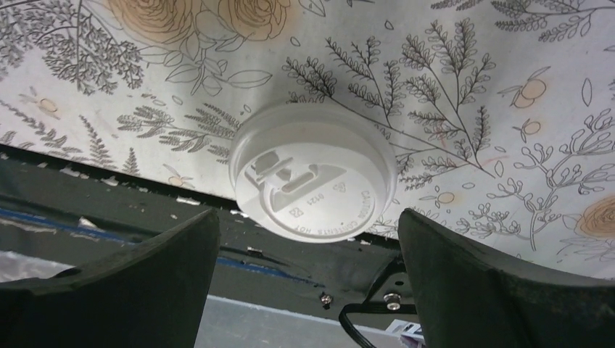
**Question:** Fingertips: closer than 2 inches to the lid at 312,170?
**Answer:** Yep.

